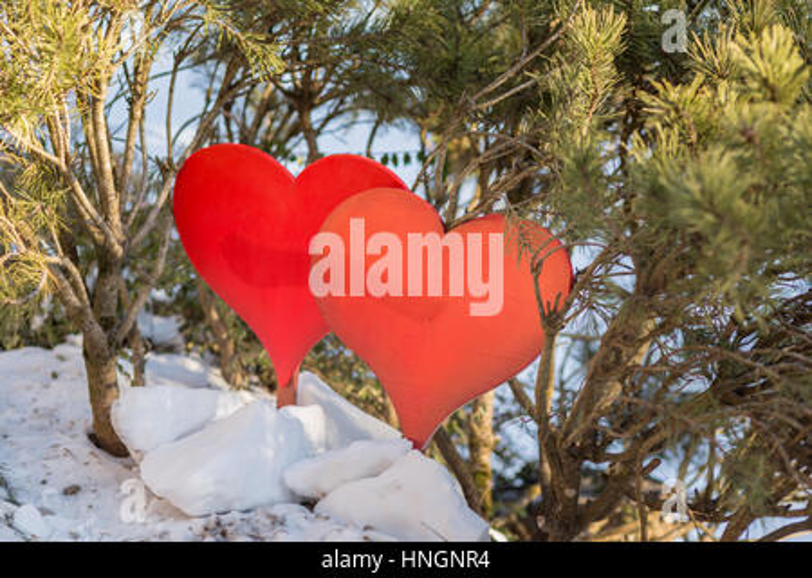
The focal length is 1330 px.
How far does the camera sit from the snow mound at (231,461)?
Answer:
Approximately 2.94 m
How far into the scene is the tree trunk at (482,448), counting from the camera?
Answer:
Approximately 4.24 m
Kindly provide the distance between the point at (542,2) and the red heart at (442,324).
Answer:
Approximately 0.84 m
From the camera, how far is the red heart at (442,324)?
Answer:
Approximately 3.00 m
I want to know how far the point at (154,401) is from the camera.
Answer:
Approximately 3.14 m
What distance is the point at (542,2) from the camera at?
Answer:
Approximately 3.22 m
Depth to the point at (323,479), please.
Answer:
Approximately 2.96 m
